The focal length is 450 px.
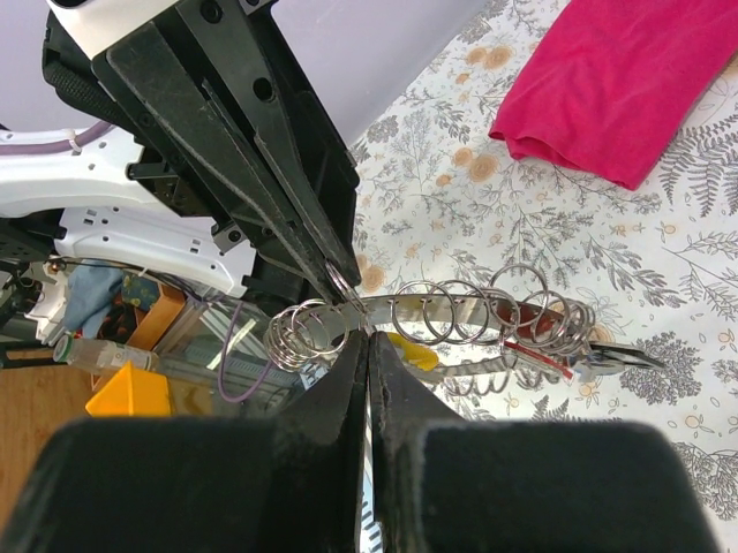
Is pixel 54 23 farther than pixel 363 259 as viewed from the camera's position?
No

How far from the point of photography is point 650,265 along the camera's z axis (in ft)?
1.340

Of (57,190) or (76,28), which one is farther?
(57,190)

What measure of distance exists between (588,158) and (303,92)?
36.6 centimetres

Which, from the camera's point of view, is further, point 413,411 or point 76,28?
point 76,28

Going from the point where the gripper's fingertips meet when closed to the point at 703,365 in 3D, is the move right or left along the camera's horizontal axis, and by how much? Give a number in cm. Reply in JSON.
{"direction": "right", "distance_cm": 26.6}

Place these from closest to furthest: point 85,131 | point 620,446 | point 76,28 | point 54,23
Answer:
point 620,446 < point 76,28 < point 54,23 < point 85,131

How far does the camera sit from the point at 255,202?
16.6 centimetres

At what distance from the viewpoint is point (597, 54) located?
1.654 ft

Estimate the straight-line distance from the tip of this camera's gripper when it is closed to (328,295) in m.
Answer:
0.023

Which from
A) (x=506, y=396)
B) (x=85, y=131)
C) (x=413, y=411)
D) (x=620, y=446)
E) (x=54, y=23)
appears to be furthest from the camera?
(x=506, y=396)

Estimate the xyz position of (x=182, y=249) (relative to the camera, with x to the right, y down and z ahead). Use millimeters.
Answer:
(-206, -35, 487)

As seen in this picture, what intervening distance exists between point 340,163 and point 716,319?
13.47 inches

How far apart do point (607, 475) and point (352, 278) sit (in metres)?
0.130

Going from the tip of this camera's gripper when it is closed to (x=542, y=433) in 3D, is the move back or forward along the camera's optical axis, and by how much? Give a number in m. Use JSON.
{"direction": "back", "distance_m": 0.116}

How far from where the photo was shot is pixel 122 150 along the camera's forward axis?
323 mm

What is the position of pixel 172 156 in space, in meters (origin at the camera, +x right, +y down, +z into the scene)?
(-0.087, -0.055, 0.195)

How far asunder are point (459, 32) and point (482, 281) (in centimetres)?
43.3

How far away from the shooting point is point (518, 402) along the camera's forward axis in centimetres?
43.6

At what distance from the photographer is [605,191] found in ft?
1.509

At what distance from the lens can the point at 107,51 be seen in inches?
6.44

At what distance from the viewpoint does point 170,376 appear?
847 millimetres

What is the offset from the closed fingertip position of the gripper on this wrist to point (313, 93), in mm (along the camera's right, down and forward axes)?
(-27, -104, 55)

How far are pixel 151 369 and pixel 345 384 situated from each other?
876mm

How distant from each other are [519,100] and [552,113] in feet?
0.177

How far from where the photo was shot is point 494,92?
0.606 m

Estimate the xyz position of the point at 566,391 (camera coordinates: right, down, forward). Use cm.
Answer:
(17.8, 10.1, 41.4)
